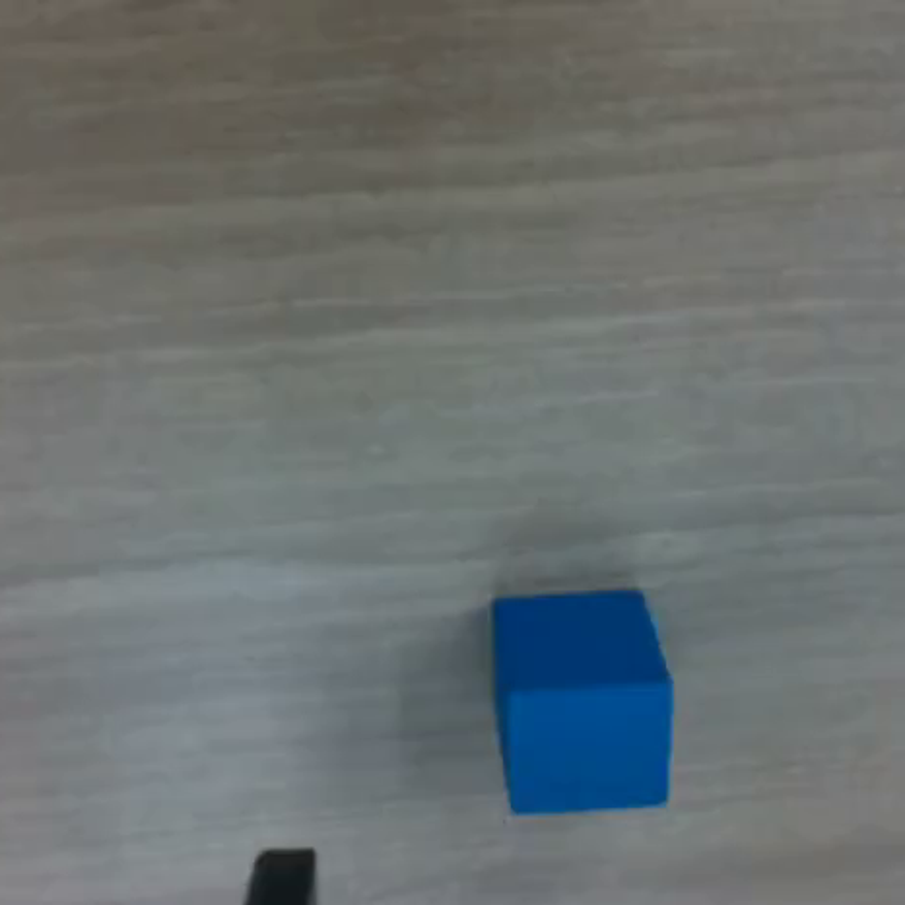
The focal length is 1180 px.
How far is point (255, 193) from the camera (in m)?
0.168
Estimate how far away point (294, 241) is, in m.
0.171
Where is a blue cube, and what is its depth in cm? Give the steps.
Location: (585, 684)
Endpoints: (577, 595), (592, 808)
Size in pixels = √((592 − 577)² + (808 − 595)²) = 214 px
True size ≈ 3.4 cm
Distance = focal length × true size / size in pixels = 1180 × 3.4 / 214 = 18.7 cm
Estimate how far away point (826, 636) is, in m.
0.207
